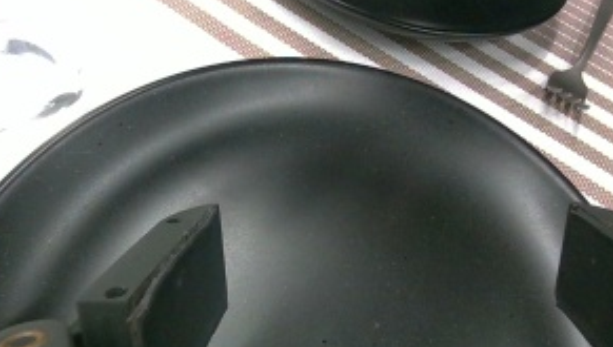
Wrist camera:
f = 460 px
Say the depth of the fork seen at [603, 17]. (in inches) Approximately 11.7 inches
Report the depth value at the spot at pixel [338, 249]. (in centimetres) Approximately 16.0 centimetres
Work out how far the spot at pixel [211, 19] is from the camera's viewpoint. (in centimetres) Approximately 24.2 centimetres
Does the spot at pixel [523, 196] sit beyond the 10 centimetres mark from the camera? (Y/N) Y
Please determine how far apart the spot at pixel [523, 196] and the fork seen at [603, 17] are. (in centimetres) Approximately 20.9 centimetres
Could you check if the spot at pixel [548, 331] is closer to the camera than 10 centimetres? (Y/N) N
